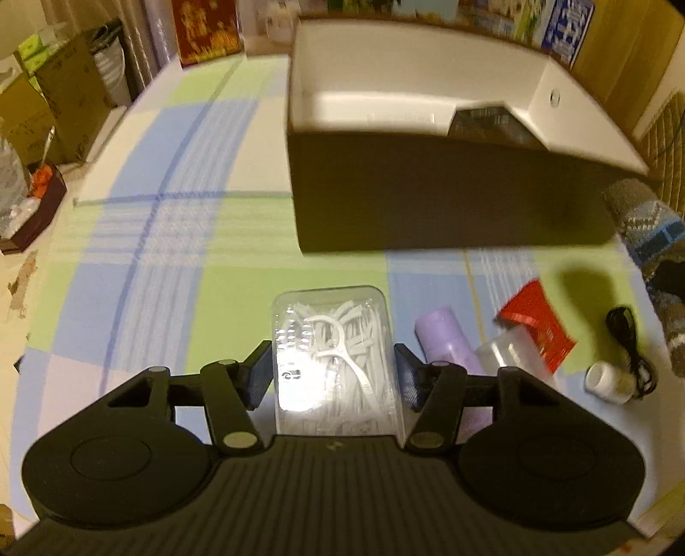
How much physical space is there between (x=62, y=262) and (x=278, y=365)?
0.935ft

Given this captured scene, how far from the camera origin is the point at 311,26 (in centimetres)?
27.9

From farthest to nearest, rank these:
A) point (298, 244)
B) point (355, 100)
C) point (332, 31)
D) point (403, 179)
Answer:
1. point (355, 100)
2. point (332, 31)
3. point (298, 244)
4. point (403, 179)

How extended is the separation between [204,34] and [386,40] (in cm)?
30.4

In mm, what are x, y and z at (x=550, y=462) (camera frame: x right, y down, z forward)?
(43, 38, 44)

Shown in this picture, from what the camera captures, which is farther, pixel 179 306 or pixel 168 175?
pixel 168 175

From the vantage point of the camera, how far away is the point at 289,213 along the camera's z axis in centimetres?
27.3

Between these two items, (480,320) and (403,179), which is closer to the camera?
(403,179)

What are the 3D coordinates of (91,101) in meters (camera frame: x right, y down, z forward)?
(-0.891, -0.625, 0.789)

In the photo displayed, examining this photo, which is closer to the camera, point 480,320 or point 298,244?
point 480,320

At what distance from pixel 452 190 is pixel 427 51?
246mm

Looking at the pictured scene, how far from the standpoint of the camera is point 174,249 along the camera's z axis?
25.2 cm

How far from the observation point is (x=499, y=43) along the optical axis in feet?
0.93

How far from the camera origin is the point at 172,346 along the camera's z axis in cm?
21.0

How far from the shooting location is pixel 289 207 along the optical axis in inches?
10.85

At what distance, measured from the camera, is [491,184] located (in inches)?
7.27

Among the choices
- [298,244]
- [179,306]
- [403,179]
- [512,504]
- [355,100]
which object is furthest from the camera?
[355,100]

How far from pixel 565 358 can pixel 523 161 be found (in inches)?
6.56

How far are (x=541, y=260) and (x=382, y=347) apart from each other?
0.22 metres

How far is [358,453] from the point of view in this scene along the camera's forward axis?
57mm

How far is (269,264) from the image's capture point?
0.812ft

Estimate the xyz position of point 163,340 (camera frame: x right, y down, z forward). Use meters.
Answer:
(-0.128, 0.052, 0.212)

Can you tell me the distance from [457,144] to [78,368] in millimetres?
318
